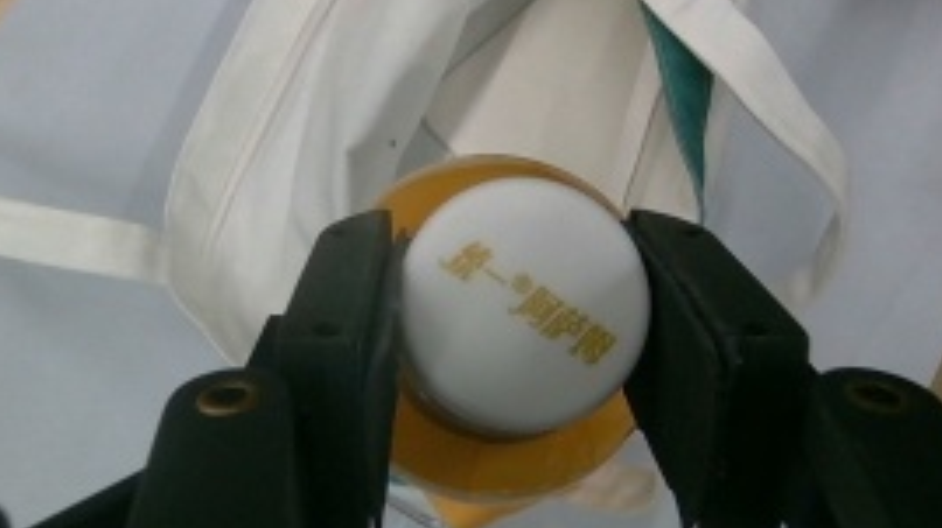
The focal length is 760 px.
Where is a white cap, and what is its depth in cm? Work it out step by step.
Position in the image: (523, 267)
Endpoints: (525, 180), (525, 435)
Size in the image = 435 - 180 = 255 px
Physical size ≈ 3.1 cm
Depth = focal length · physical size / size in the image = 760 · 3.1 / 255 = 9.2 cm
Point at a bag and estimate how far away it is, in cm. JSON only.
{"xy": [446, 36], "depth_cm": 31.6}
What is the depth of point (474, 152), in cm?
38.2
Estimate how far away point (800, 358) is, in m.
0.074
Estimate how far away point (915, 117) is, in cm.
39.0
